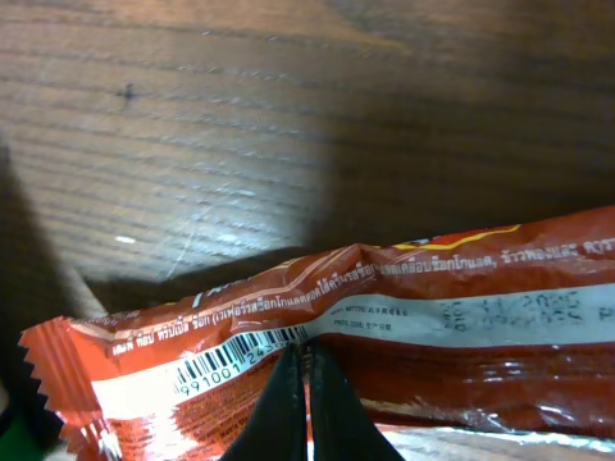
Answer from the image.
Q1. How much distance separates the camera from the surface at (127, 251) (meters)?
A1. 0.105

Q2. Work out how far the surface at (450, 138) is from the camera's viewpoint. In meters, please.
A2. 0.087

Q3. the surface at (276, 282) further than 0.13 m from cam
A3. Nope.

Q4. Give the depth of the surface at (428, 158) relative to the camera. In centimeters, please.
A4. 8.9

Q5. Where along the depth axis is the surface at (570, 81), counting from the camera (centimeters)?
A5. 8.1

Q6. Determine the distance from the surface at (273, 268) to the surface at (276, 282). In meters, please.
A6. 0.006

